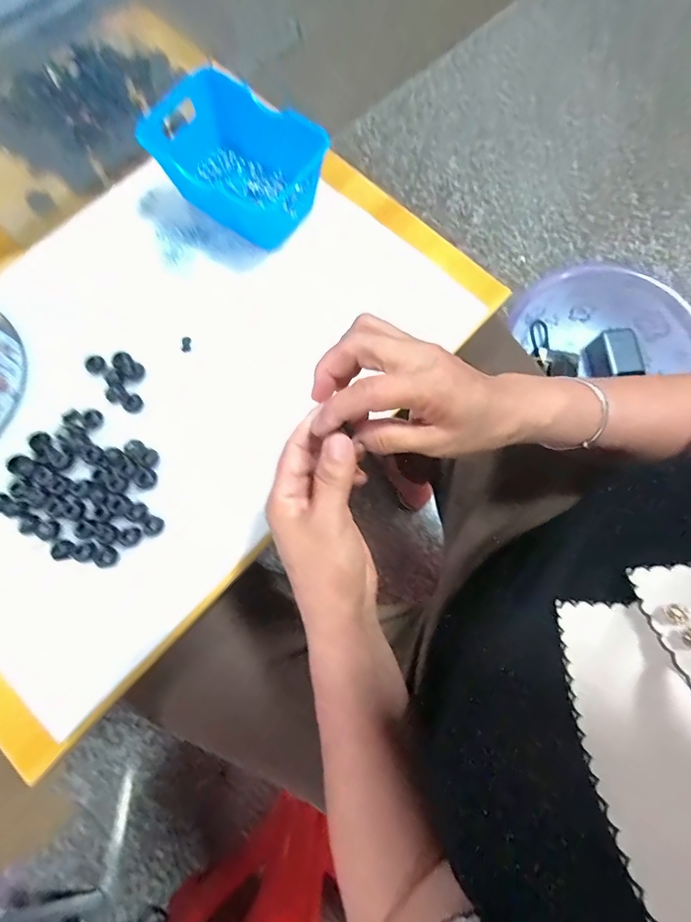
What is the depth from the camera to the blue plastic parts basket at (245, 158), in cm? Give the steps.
Opposite edges: (146, 113), (309, 213)
True span across the line of sight ≈ 18.4 cm
Span in pixels = √((309 - 146)² + (213 - 113)²) = 191 px
Focal length ≈ 420 px
Distance = focal length · true span / span in pixels = 420 · 18.4 / 191 = 40.5 cm
